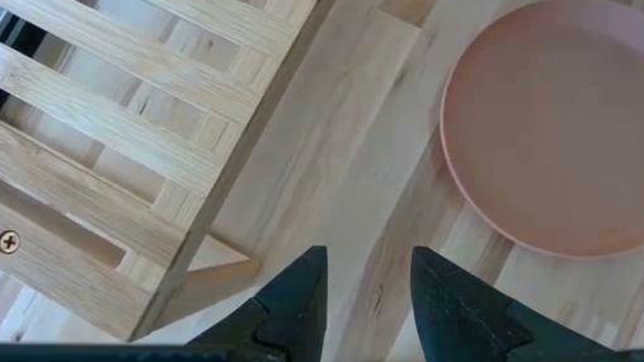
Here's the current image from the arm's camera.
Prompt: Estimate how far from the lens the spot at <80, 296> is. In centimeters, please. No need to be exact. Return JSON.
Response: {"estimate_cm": 14}

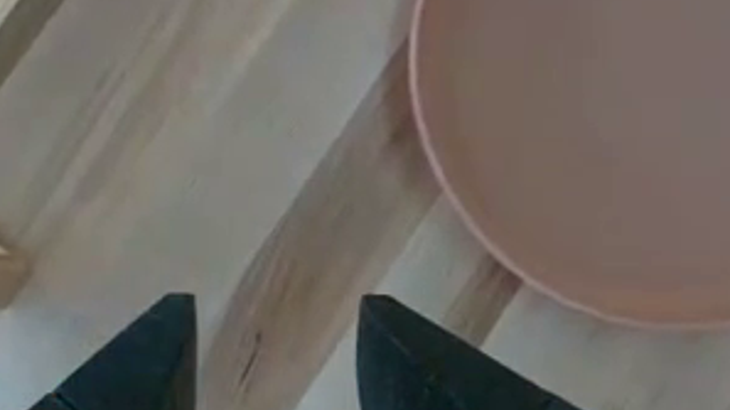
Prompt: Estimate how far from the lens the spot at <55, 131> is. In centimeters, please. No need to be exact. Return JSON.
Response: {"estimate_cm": 29}

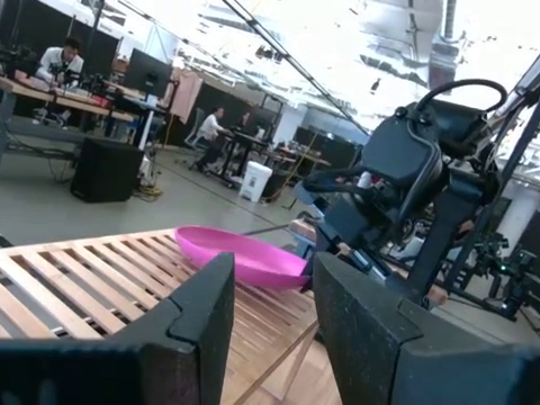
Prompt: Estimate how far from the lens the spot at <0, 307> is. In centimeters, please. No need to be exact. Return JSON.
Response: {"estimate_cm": 26}

